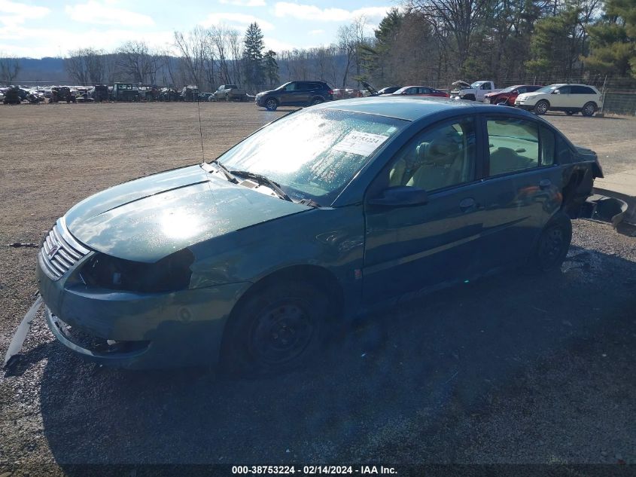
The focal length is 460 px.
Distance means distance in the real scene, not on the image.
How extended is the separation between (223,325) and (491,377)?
5.87 feet

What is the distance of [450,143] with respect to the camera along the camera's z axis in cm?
362

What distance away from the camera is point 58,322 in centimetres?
287

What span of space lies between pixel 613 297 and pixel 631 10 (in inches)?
1414

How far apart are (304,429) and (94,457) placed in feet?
3.55

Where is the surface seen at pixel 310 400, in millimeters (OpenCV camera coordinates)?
(-46, 980, 2809)

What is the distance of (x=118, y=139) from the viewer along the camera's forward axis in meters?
15.5

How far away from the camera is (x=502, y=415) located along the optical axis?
272cm

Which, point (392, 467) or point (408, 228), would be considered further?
point (408, 228)

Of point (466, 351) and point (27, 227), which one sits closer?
point (466, 351)

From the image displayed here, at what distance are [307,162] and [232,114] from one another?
2673 cm

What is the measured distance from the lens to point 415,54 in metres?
53.8

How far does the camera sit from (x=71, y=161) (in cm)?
1103

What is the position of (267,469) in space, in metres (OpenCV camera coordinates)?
(-0.25, 1.15, 2.32)

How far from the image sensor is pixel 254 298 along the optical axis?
108 inches

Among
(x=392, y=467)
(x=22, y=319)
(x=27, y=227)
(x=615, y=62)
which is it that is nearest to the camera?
(x=392, y=467)

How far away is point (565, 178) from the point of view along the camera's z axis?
4.42 metres

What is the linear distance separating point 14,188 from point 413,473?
849 cm

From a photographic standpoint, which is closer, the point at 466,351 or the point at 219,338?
the point at 219,338

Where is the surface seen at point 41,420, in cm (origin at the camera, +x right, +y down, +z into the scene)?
(-155, 102, 259)

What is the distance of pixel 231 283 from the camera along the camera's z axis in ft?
8.50

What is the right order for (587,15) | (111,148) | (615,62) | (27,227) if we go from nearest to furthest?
(27,227) → (111,148) → (615,62) → (587,15)

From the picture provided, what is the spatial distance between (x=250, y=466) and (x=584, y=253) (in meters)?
4.64
